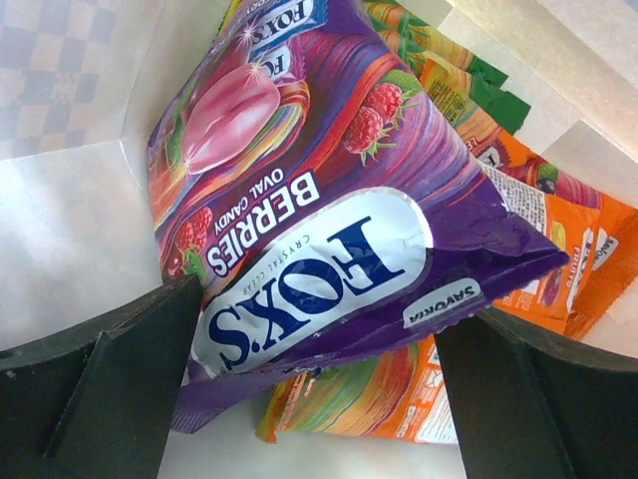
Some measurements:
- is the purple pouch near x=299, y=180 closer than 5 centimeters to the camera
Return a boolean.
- False
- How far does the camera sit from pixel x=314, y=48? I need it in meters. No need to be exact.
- 0.11 meters
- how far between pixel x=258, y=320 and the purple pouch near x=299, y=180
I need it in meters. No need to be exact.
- 0.04 meters
